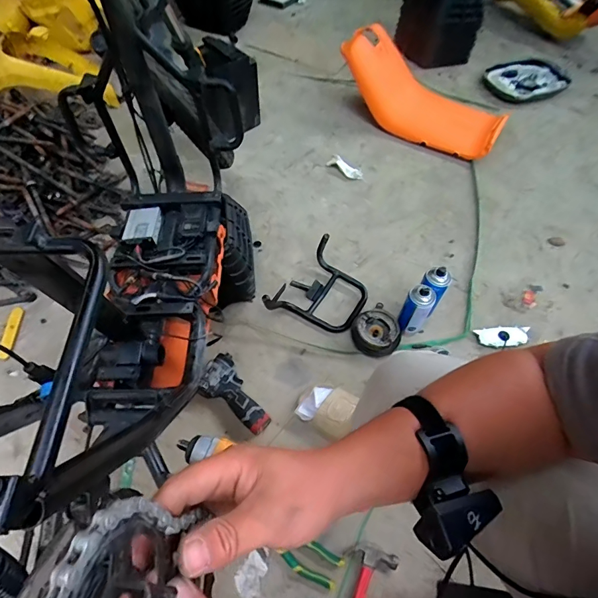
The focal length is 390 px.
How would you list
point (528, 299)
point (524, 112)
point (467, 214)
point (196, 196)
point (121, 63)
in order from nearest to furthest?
point (121, 63)
point (196, 196)
point (528, 299)
point (467, 214)
point (524, 112)

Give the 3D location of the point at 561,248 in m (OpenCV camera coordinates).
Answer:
(0.777, -0.148, 1.165)

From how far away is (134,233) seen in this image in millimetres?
827

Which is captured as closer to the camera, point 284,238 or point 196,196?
point 196,196

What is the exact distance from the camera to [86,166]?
1.25 m

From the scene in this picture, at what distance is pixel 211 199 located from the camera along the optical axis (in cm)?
85.5

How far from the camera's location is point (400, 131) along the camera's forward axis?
125.3 cm

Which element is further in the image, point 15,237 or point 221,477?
point 15,237

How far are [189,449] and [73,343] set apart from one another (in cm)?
37.1

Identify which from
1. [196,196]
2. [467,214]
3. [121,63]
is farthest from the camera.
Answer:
[467,214]

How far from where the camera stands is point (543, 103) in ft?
4.41

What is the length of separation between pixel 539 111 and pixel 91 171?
1513 millimetres

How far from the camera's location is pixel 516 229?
118.1 centimetres

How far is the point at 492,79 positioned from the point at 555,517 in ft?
4.39

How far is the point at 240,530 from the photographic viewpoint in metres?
0.23

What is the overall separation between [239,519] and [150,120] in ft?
2.47

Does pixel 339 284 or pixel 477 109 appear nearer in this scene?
pixel 339 284

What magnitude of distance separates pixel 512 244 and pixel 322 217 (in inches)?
22.39

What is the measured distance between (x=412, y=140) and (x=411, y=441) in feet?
3.83

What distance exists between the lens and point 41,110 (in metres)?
1.25

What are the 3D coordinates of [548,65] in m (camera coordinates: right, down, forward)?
(0.824, -0.769, 1.298)

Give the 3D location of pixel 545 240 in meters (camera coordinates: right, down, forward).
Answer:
(0.736, -0.175, 1.171)

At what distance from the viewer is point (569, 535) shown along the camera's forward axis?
1.242ft
